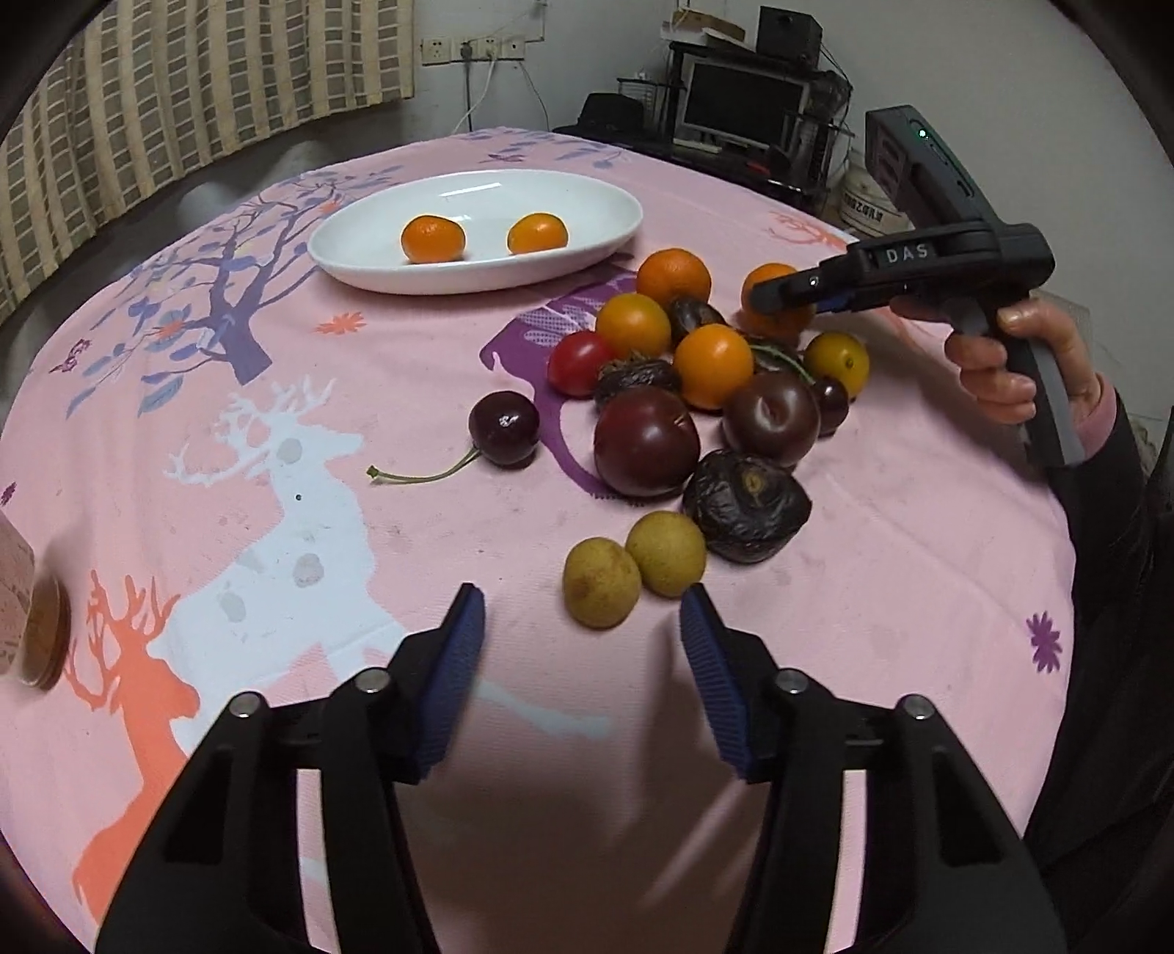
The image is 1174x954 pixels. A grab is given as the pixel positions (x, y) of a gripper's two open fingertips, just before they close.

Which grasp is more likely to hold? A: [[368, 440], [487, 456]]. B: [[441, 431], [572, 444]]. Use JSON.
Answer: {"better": "B", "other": "finger_hits_object"}

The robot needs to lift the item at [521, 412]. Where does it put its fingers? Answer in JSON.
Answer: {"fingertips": [[443, 445], [567, 430]]}

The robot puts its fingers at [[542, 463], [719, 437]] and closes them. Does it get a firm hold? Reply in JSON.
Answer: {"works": true}

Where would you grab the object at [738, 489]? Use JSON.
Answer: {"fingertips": [[583, 421], [728, 597]]}

